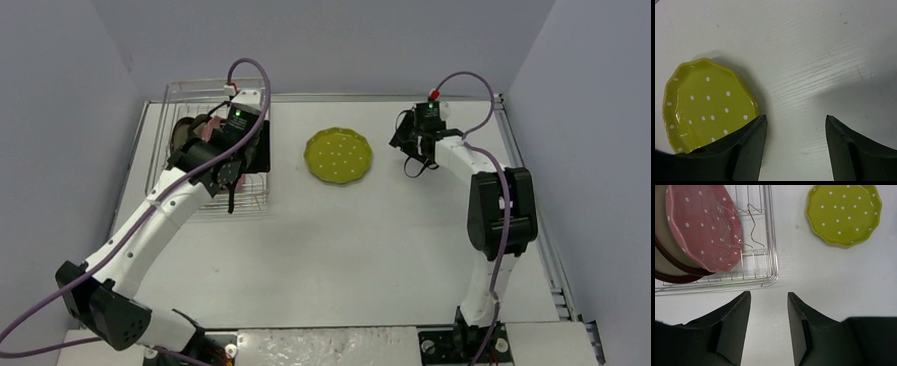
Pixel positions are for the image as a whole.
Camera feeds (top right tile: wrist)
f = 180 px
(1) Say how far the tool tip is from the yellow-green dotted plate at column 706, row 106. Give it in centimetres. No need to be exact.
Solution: 18
